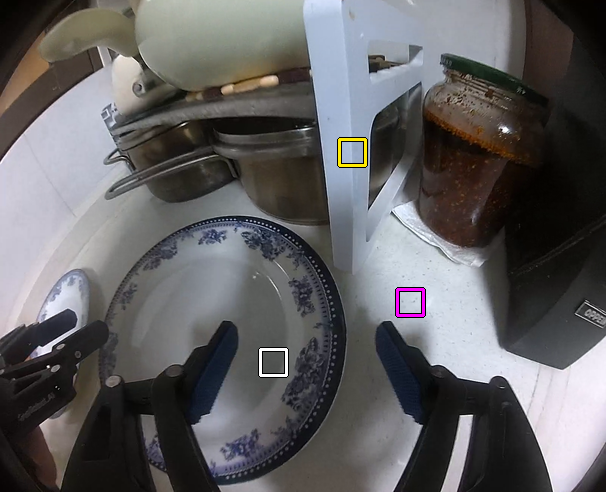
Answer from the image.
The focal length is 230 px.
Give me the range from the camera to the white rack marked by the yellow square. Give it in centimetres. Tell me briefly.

Approximately 7.5cm.

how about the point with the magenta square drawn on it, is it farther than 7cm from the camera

yep

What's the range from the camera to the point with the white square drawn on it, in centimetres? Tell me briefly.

13.3cm or so.

